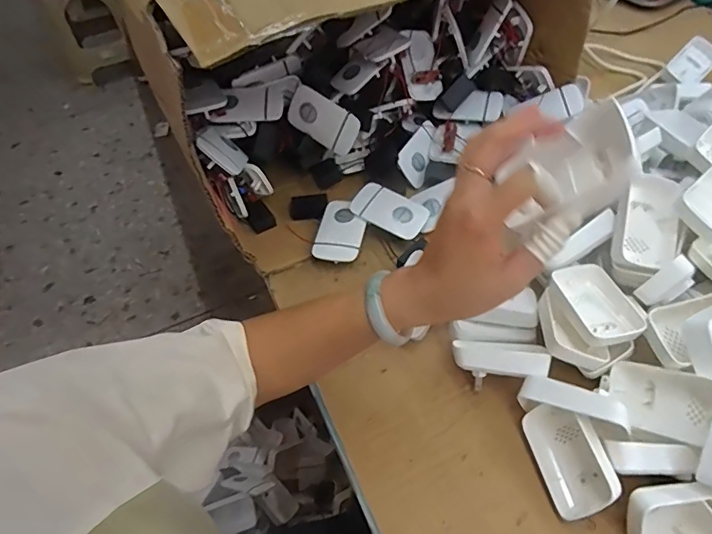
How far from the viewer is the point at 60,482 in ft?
0.810

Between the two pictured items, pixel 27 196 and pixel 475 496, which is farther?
pixel 27 196

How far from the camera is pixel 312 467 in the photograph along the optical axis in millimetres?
1054

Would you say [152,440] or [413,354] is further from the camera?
[413,354]

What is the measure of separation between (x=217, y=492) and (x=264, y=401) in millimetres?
538

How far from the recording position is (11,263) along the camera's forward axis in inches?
68.70

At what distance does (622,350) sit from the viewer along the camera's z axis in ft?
1.490

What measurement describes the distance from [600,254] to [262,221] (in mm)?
414

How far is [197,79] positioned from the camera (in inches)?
25.34

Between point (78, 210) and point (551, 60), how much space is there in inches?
70.50

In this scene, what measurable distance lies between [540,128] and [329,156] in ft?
1.402

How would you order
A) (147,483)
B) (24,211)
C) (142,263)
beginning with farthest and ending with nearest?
(24,211)
(142,263)
(147,483)

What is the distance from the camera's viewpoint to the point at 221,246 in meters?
1.667

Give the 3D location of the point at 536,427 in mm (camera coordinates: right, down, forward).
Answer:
(173, 153, 453)

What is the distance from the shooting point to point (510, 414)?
468 millimetres

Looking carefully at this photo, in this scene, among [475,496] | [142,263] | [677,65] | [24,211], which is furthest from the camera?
[24,211]

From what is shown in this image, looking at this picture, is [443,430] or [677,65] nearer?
[443,430]

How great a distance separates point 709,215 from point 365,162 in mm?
418

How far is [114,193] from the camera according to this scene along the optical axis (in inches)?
75.75

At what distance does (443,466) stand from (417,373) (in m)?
0.096

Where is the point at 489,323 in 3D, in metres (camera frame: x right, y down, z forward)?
(0.144, 0.061, 0.515)

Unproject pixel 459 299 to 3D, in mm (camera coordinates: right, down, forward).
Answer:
(72, 22, 331)

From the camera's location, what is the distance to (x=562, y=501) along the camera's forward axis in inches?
16.20
